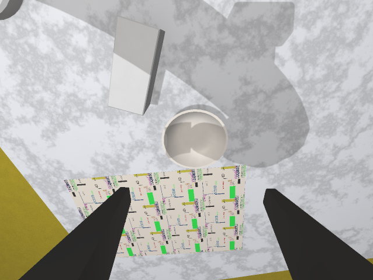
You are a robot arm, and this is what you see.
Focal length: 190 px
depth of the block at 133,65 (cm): 19.3
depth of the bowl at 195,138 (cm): 27.9
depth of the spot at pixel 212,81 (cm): 24.7
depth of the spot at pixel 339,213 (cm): 35.1
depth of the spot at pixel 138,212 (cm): 35.0
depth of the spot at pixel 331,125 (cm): 27.3
